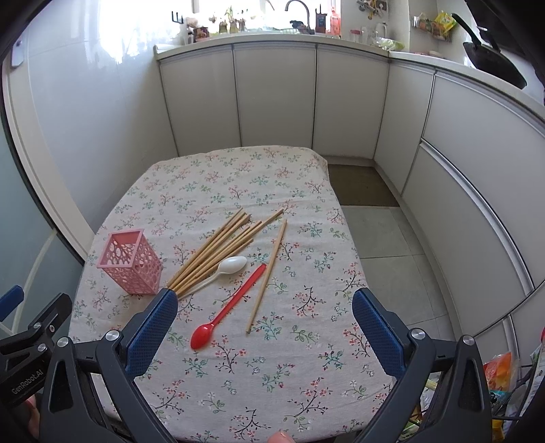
How far is the surface at (321, 345) from me, looking through this camera? Report lengths in centimeters. A rough figure will do. Don't use digits.
twenty-seven centimetres
Please report the distance between the lens and the surface at (143, 353). Report lengths in centimeters. A rough figure will do. Don't use digits.
six centimetres
The surface at (354, 250) vs the surface at (307, 105): is the first one farther from the camera? Write 1 for yes and 0 for no.
0
